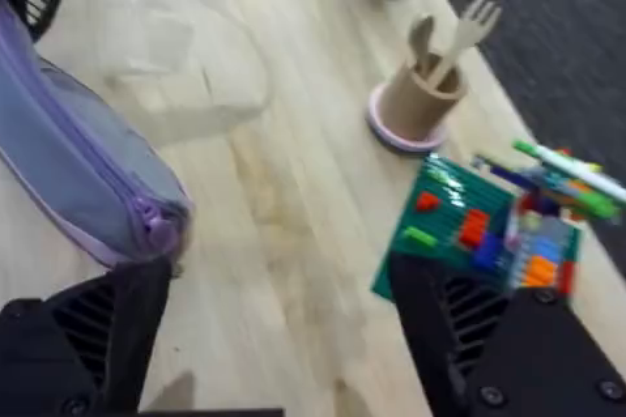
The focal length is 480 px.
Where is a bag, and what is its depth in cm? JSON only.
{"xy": [67, 165], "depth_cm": 29.4}
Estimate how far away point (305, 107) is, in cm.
45.0
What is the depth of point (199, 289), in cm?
35.2
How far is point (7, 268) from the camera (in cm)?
33.3
